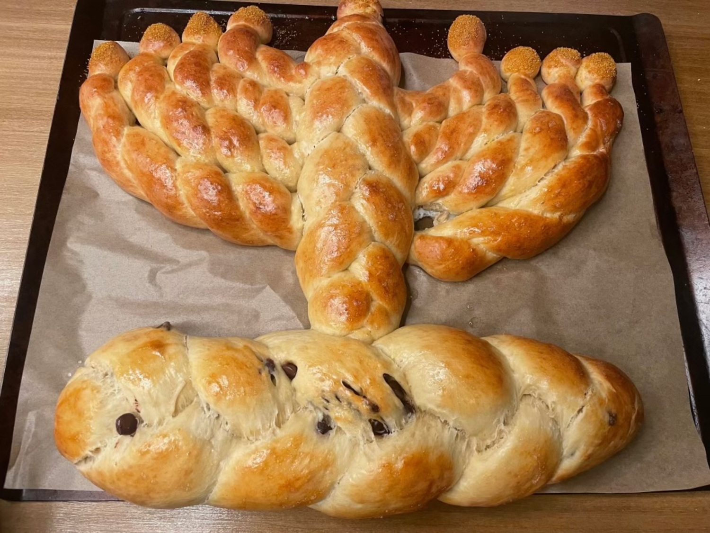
- the chocolate chip challah bread near (x=340, y=417) actual length (centimeters): 34.7
- the rounded dough knob near (x=466, y=36) aperture needed (centimeters): 3.2
- the chocolate chip challah bread near (x=340, y=417)_width (centimeters): 10.4
- nearer of the rounded dough knob near (x=466, y=36) and the chocolate chip challah bread near (x=340, y=417): chocolate chip challah bread
- the chocolate chip challah bread near (x=340, y=417) ↔ the rounded dough knob near (x=466, y=36) distance (centimeters): 33.9
